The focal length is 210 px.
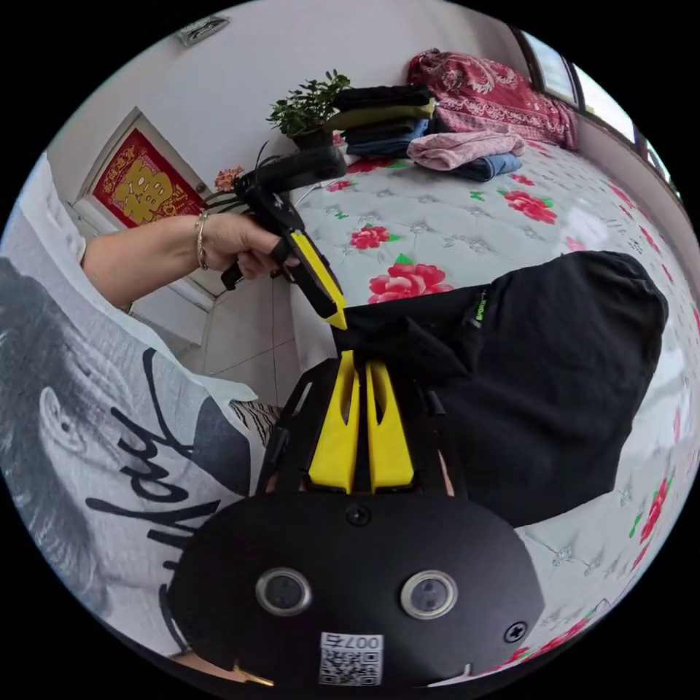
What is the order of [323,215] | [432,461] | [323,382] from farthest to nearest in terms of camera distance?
[323,215] → [323,382] → [432,461]

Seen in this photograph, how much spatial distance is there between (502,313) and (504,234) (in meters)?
0.20

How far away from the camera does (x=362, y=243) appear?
0.35m

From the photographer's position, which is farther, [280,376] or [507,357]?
[280,376]

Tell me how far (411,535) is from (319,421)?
0.170 feet

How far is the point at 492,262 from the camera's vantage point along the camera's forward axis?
253 millimetres

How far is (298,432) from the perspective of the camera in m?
0.07

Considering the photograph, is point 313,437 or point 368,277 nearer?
point 313,437

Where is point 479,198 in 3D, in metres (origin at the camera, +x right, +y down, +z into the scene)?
(0.296, -0.351, 0.318)

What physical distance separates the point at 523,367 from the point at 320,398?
9.00 inches

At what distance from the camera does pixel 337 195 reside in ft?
1.54

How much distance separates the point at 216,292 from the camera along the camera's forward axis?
6.427 ft

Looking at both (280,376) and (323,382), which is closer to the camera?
(323,382)

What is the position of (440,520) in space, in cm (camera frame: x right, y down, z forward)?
(2.5, 4.3, 4.1)

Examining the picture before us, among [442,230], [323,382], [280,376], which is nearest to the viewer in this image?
[323,382]

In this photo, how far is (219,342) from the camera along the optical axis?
1.72m

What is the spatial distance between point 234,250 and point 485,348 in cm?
29.2

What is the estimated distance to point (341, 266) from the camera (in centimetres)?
34.0

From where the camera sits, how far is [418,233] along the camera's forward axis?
0.32 meters

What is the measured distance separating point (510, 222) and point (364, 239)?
300 millimetres

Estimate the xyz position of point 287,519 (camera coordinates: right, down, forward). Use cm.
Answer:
(-1.5, 4.3, 4.3)

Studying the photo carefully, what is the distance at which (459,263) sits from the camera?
272 mm

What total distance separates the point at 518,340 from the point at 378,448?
0.763ft
